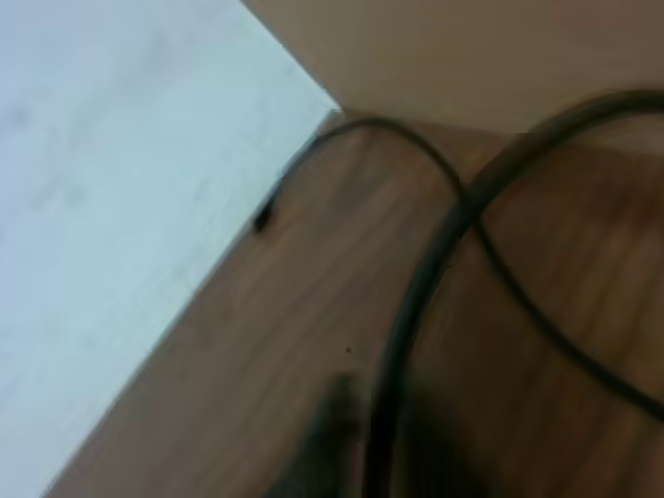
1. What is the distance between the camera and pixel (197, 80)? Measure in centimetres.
About 32.6 cm from the camera.
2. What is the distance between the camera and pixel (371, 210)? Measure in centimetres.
About 28.3 cm from the camera.
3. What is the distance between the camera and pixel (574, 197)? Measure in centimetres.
About 19.7 cm from the camera.
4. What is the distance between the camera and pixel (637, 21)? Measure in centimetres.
About 13.8 cm from the camera.
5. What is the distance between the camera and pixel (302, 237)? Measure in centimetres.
About 31.4 cm from the camera.
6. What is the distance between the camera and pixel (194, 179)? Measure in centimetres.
About 34.5 cm from the camera.
